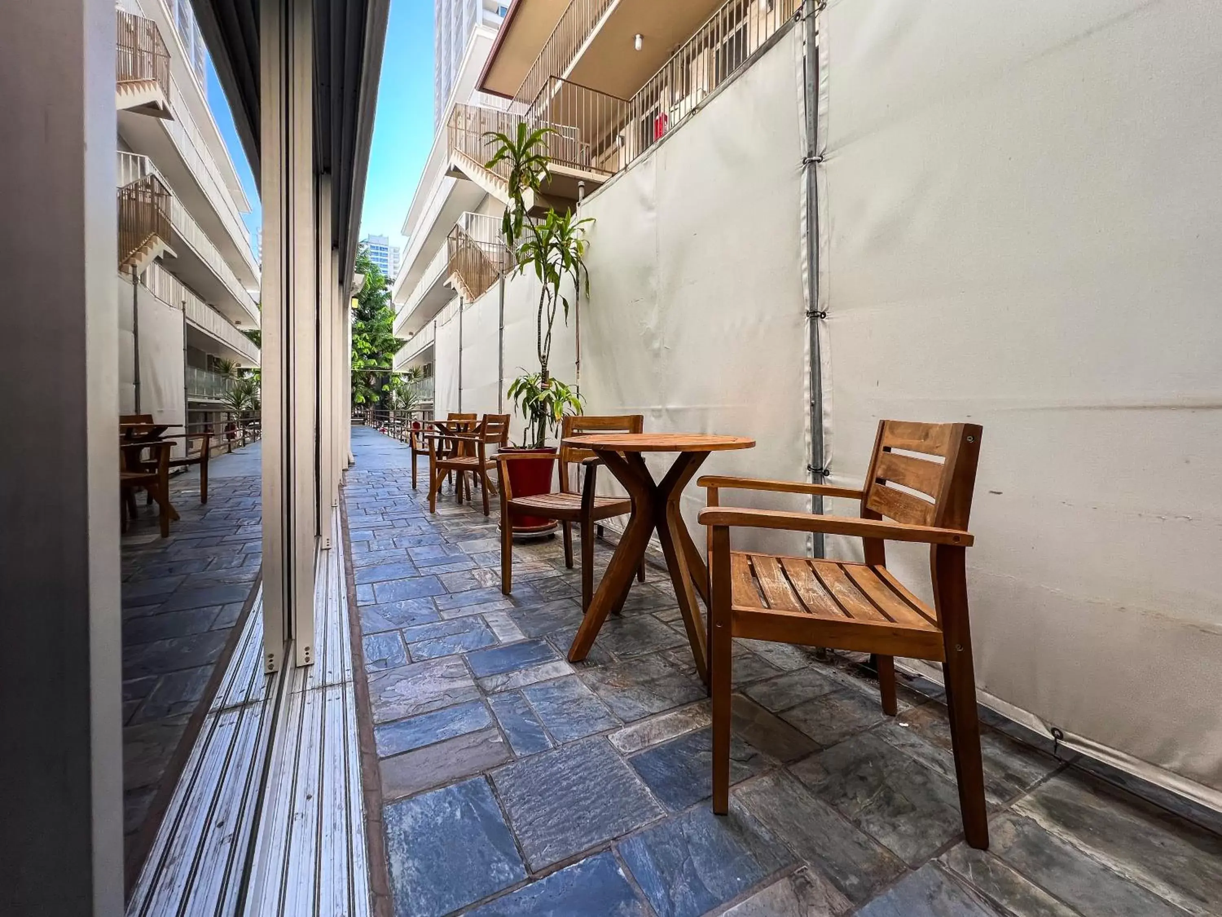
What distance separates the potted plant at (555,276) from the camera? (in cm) 342.8
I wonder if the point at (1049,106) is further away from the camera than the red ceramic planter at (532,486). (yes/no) no
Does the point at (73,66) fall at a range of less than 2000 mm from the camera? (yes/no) yes
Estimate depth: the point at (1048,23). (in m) 1.473
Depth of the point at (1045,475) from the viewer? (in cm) 150.3
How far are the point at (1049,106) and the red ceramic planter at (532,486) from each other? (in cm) 256.6
